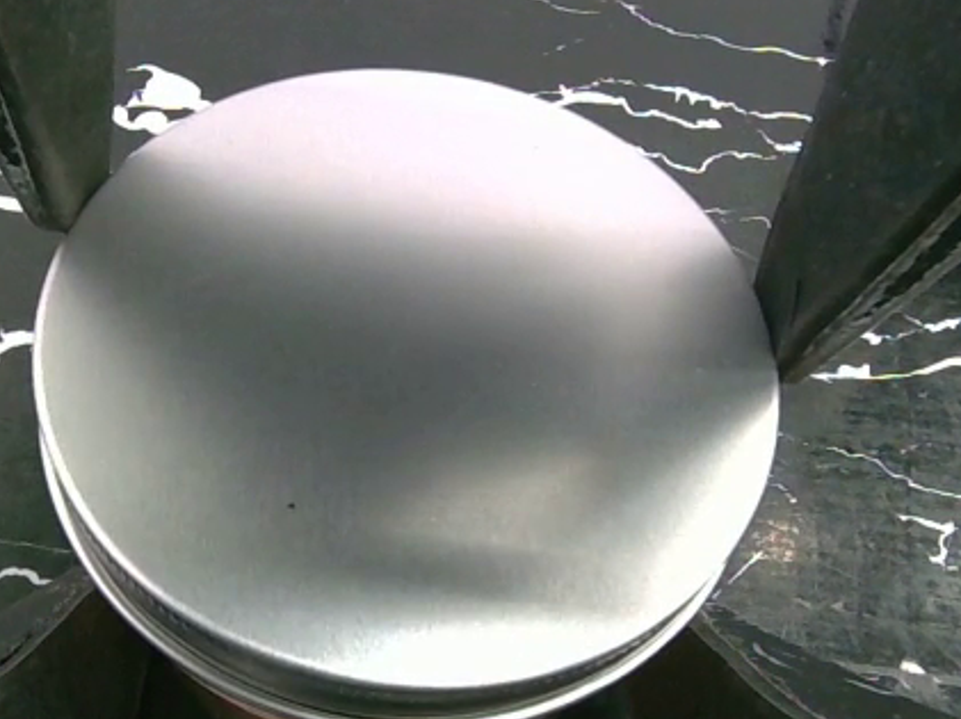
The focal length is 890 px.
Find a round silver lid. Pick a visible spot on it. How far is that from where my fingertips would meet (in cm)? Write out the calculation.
Where the fingertips would meet: at (393, 580), depth ~ 14.9 cm
Round silver lid: at (409, 375), depth ~ 9.4 cm
Forward = object depth - fingertip depth = 9.4 - 14.9 = -5.5 cm
Right of the fingertips ~ 0.2 cm
Down from the fingertips ~ -2.9 cm
Distance = sqrt(forward**2 + right**2 + down**2) = sqrt((-5.5)**2 + 0.2**2 + (-2.9)**2) = 6.2 cm
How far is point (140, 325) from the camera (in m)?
0.096
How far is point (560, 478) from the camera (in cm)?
9.0
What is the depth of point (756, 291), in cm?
11.0
